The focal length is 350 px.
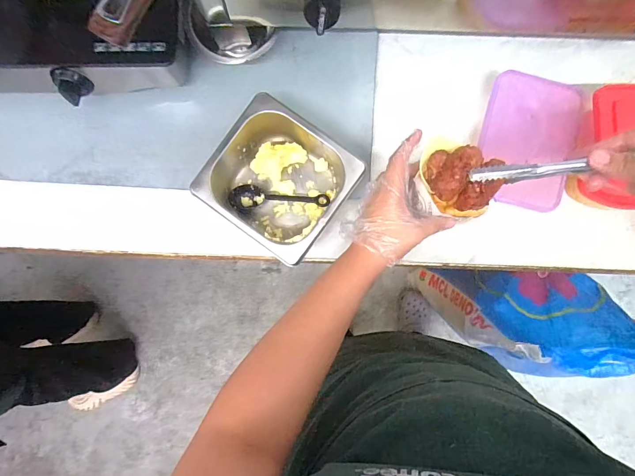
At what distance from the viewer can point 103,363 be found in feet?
3.867

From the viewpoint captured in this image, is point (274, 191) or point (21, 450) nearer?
point (274, 191)

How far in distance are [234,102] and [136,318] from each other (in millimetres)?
1040

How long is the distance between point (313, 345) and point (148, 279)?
3.917ft

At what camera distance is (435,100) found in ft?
1.694

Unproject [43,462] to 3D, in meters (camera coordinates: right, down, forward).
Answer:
(-1.007, 0.828, 1.290)

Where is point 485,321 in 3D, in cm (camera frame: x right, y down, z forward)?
(36.5, 18.2, 76.1)

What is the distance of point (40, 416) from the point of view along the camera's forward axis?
124.4cm

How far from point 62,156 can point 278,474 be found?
1.780 ft

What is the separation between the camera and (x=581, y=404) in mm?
1187

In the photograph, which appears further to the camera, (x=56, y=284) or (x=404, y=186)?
(x=56, y=284)

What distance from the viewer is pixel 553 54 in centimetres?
51.1

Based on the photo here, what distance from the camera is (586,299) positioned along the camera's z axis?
0.805 m

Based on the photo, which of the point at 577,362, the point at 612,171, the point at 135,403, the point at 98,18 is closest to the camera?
the point at 98,18

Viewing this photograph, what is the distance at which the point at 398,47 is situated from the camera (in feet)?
1.655

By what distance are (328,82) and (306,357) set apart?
0.391 m

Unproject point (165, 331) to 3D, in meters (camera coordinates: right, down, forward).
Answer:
(-0.542, 0.333, 1.249)

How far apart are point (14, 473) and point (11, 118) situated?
1.427 metres

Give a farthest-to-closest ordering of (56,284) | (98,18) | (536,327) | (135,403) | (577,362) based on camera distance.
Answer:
1. (56,284)
2. (135,403)
3. (536,327)
4. (577,362)
5. (98,18)

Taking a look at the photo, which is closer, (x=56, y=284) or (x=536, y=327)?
(x=536, y=327)

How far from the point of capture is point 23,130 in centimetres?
53.8

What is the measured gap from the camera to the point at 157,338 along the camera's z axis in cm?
125.1

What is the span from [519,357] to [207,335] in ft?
3.206
